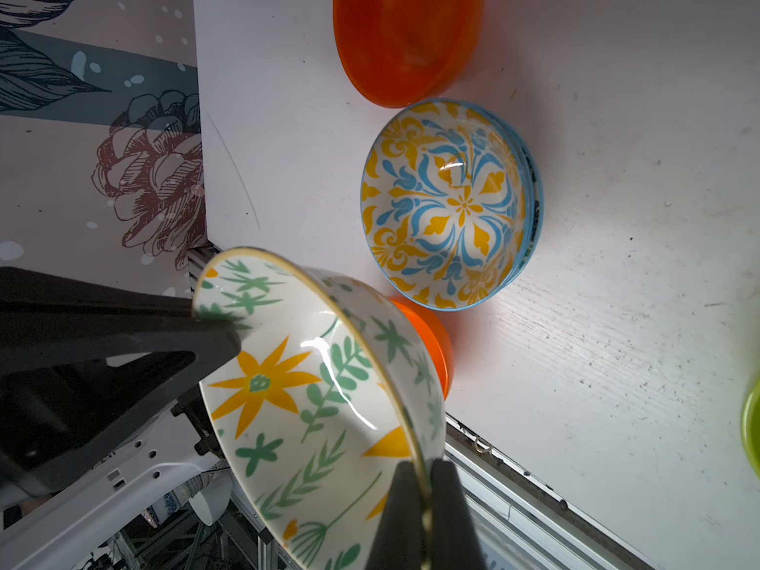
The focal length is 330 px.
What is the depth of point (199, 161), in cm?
52.3
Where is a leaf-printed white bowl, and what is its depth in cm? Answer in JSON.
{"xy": [325, 400], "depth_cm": 16.1}
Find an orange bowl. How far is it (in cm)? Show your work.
Position in the image: (408, 43)
Endpoints: (338, 53), (471, 53)
Size in the image = 471 - 338 = 133 px
Real size: about 9.6 cm
Depth = focal length * real size / size in the image = 330 * 9.6 / 133 = 23.8 cm
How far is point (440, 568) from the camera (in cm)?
6.1
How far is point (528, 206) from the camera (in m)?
0.188
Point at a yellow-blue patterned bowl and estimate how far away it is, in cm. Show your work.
Position in the image: (446, 189)
Endpoints: (361, 204), (534, 204)
Size in the image = 534 - 361 = 173 px
Real size: about 11.7 cm
Depth = focal length * real size / size in the image = 330 * 11.7 / 173 = 22.3 cm
